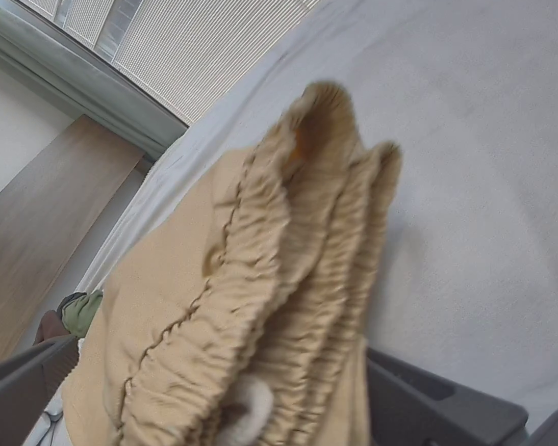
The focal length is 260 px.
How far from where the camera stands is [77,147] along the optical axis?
927 millimetres

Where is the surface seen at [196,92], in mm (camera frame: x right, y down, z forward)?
(-334, -566, 1019)

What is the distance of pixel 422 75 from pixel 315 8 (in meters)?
0.649

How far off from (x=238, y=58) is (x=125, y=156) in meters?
0.708

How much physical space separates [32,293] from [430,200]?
1050 millimetres

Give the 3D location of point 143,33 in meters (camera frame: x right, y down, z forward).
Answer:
(-0.510, -0.790, 0.829)

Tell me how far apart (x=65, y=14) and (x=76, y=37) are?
0.425 feet

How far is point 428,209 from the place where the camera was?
0.111 metres

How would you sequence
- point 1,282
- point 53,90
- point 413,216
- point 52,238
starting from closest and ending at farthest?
point 413,216 → point 1,282 → point 52,238 → point 53,90

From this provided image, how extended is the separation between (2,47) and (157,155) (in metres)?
0.998

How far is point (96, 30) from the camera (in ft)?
2.615

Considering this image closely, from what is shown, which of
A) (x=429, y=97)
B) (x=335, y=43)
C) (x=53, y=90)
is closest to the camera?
(x=429, y=97)

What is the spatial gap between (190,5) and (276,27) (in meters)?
0.333

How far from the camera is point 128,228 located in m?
0.634

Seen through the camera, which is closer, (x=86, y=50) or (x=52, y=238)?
(x=52, y=238)

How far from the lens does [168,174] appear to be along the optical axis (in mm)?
689

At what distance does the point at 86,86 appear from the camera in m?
0.857

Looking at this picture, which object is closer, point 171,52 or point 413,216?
point 413,216

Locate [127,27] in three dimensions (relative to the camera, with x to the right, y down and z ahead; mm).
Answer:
(-581, -830, 802)

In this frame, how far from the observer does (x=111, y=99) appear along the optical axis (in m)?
0.928

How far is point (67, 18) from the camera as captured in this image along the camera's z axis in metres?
0.739

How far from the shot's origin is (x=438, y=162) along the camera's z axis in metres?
0.119

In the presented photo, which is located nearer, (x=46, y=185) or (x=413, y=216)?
(x=413, y=216)
